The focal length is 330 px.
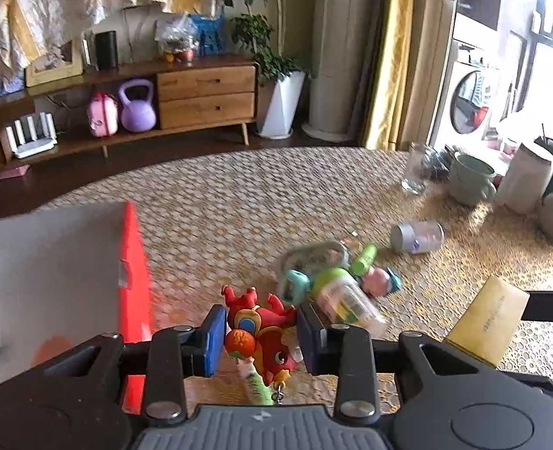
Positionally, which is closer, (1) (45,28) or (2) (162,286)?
(2) (162,286)

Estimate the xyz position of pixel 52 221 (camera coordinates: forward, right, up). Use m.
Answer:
(0.278, -0.223, 0.005)

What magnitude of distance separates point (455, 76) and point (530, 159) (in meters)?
1.54

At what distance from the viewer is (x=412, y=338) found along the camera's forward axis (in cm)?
8.8

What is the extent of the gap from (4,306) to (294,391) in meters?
0.35

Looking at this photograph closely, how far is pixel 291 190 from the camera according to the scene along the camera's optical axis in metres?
0.54

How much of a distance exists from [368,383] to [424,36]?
190.8 cm

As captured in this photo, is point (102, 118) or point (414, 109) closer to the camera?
point (102, 118)

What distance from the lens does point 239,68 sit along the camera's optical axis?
153.2 centimetres

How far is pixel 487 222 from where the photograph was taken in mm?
516

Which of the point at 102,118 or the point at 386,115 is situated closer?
the point at 102,118

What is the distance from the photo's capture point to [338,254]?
35.7 cm

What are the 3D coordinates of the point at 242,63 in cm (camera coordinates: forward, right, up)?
(153.7, -16.7, 82.1)

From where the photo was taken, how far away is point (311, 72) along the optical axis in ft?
6.00

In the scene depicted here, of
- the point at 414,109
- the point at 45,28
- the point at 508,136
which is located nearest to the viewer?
the point at 45,28

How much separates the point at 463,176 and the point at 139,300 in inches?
21.38

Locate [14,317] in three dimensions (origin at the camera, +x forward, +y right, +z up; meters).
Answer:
(0.281, -0.298, -0.104)

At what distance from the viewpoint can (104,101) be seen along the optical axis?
4.471 feet

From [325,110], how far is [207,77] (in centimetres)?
73.9

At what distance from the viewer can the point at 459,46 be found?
1.57 metres

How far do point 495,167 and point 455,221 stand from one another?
15.7 centimetres

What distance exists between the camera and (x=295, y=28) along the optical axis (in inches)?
66.07

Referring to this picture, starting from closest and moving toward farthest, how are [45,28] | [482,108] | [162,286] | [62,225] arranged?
[62,225] → [162,286] → [45,28] → [482,108]
